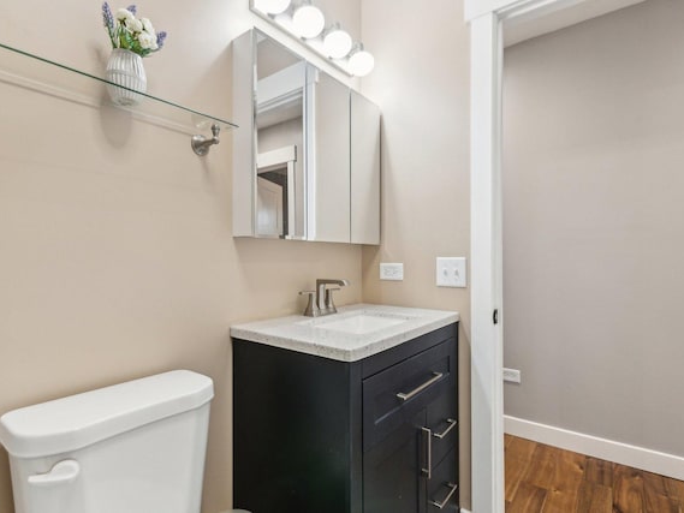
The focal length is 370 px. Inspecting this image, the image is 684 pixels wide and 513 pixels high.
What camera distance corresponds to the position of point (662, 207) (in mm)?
2025

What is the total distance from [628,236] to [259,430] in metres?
2.15

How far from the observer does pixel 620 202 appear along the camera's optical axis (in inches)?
83.9

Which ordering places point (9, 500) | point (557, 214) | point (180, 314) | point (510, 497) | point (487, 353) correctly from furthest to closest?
point (557, 214) → point (510, 497) → point (487, 353) → point (180, 314) → point (9, 500)

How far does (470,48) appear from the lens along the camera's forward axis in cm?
156

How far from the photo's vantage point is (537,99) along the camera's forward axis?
7.77 feet

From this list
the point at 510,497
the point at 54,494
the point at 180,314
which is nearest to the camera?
the point at 54,494

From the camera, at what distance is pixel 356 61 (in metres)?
1.73

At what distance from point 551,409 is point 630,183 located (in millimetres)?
1374

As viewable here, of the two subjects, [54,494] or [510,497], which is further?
[510,497]

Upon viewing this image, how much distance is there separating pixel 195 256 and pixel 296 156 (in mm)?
536

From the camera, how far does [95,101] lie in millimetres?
911

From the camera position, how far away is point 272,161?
1.31 metres

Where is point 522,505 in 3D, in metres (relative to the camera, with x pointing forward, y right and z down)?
(1.75, 0.82, 1.14)

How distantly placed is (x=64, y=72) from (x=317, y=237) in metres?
0.91

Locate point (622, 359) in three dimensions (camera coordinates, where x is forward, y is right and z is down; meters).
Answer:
(2.13, 1.53, 0.57)

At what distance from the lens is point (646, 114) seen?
6.80 ft

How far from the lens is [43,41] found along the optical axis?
835 millimetres

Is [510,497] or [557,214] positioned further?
[557,214]

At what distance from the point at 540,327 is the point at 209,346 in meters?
2.03

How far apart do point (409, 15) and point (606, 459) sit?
101 inches

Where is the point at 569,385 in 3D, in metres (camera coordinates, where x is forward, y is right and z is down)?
(2.27, 1.34, 0.76)

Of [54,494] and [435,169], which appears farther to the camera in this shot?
[435,169]
